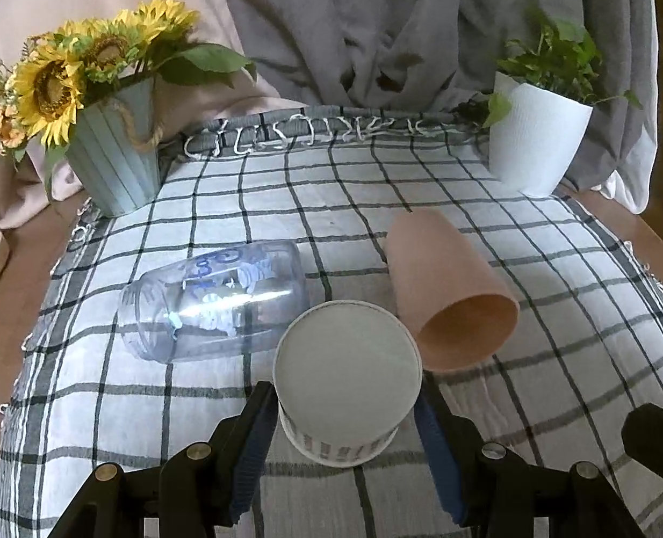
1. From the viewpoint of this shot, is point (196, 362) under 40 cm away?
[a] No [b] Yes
[b]
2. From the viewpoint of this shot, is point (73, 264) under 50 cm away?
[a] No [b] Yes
[b]
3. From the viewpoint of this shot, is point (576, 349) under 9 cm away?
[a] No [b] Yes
[a]
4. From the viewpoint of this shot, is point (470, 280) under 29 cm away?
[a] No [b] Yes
[b]
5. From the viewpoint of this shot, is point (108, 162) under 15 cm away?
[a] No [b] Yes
[a]
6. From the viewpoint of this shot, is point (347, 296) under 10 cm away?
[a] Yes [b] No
[b]
